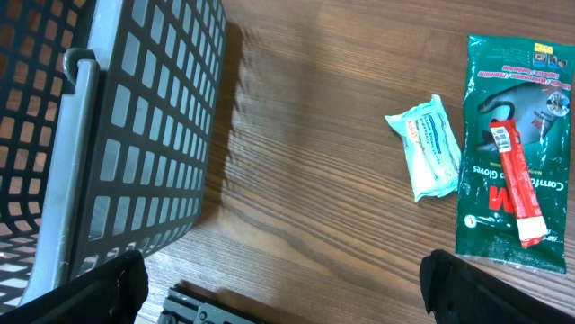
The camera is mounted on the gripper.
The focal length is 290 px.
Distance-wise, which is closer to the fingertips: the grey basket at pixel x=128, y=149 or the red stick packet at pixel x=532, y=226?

the grey basket

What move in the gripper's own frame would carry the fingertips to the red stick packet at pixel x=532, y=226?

11.5 in right, then 5.8 in down, then 8.1 in forward

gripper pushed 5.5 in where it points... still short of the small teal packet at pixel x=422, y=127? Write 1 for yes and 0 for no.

1

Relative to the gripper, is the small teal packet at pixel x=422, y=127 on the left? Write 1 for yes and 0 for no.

0

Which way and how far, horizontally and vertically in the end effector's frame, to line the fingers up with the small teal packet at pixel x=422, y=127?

6.6 in right, then 1.9 in down

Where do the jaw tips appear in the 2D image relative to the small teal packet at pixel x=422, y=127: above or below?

below

